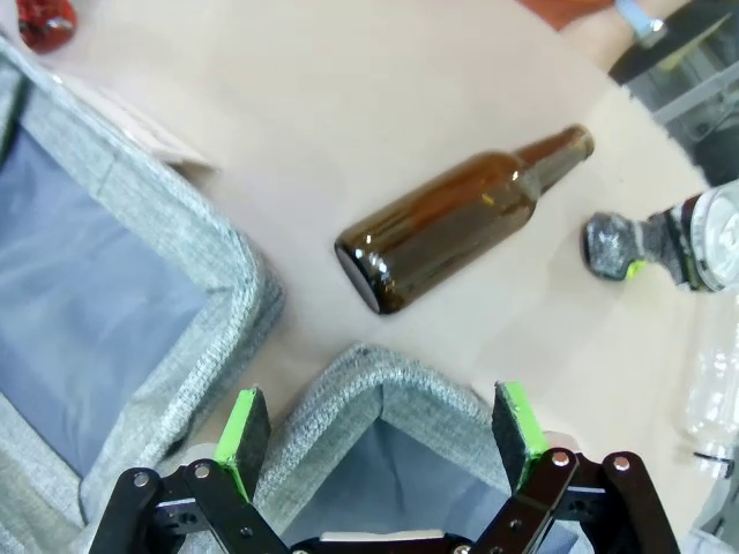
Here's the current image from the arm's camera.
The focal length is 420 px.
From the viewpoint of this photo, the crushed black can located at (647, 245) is 22.2 centimetres away.
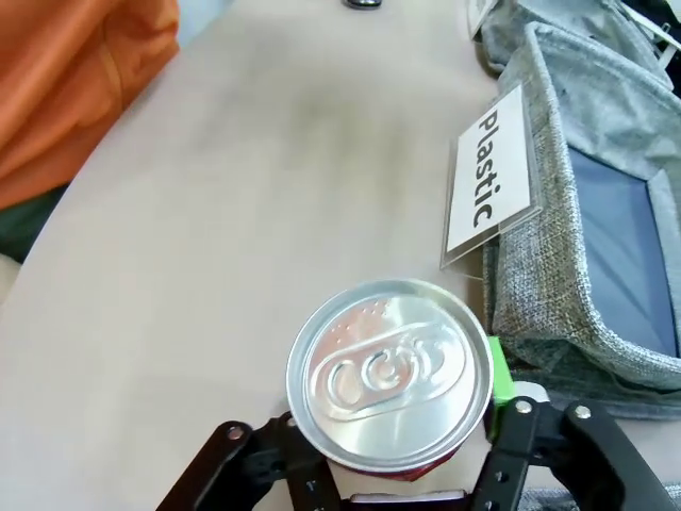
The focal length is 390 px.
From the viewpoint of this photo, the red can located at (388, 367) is 9.1 centimetres away.
